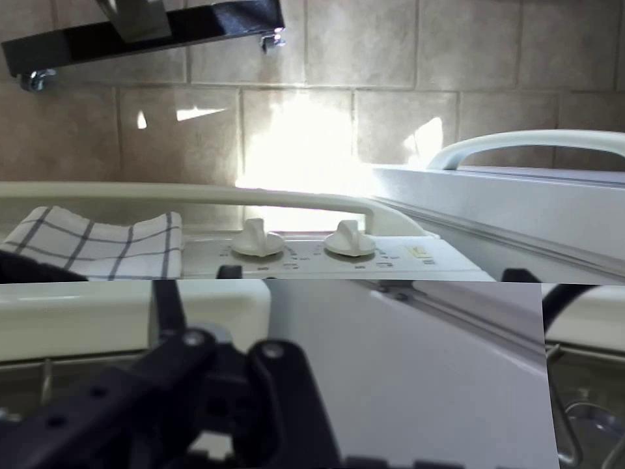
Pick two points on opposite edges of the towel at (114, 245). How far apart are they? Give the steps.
Real span ≈ 14.1 cm
Endpoints: (5, 240), (182, 249)
Span in the image = √((182 − 5)² + (249 − 240)²) = 177 px
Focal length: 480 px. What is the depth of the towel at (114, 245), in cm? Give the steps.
Depth = focal length × real span ÷ span in the image = 480 × 14.1 ÷ 177 = 38.2 cm
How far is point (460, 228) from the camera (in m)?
0.57
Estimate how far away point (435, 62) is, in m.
1.31
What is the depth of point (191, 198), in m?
0.50
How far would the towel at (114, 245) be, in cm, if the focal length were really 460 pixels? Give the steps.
Depth = focal length × real span ÷ span in the image = 460 × 14.1 ÷ 177 = 36.6 cm
